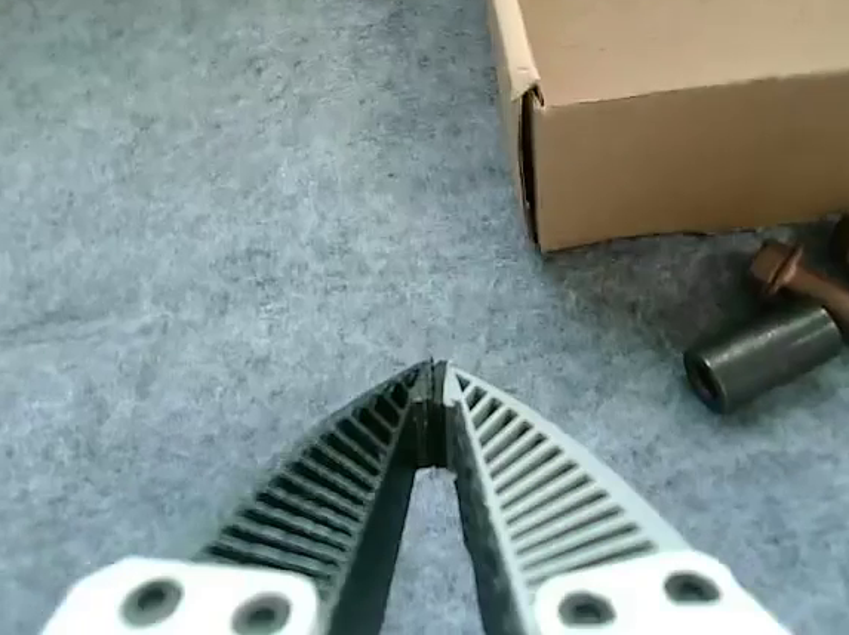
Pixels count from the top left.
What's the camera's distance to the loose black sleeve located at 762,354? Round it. 16 centimeters or so.
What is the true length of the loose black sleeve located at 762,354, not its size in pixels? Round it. Roughly 4 centimeters at its longest.
